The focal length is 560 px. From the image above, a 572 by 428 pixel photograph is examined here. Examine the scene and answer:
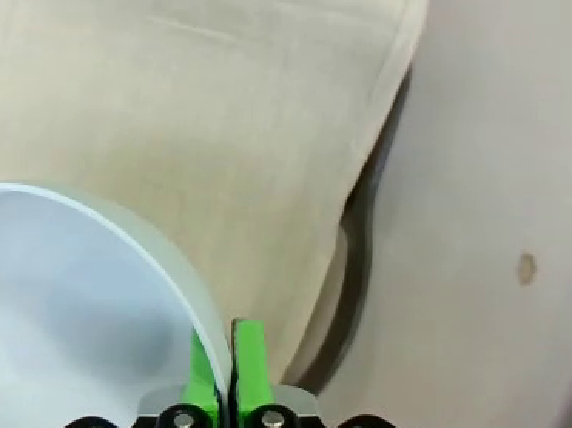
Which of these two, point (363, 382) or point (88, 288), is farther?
point (363, 382)

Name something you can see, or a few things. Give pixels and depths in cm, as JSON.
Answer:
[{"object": "white bowl", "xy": [37, 344], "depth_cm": 16.2}]

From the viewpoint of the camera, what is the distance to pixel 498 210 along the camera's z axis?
27.2cm

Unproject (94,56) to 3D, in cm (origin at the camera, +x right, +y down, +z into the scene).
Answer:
(-9.8, -8.2, 27.0)

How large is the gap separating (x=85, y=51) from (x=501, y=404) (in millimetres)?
293

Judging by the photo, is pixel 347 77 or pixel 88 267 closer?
pixel 88 267

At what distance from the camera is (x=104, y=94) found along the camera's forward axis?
0.892ft

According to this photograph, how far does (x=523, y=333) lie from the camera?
278mm

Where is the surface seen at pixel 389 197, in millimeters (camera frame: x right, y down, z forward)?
(52, -8, 276)

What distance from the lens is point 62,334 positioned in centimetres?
16.3

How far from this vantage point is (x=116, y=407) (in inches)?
6.71

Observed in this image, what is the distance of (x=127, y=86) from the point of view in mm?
270

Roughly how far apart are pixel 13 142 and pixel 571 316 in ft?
1.045

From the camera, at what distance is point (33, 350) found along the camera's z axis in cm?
16.2

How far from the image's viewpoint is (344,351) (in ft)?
0.818

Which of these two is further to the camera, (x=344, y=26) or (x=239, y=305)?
(x=239, y=305)

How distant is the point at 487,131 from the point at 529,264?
2.82 inches

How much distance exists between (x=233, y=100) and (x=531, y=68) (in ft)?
0.501
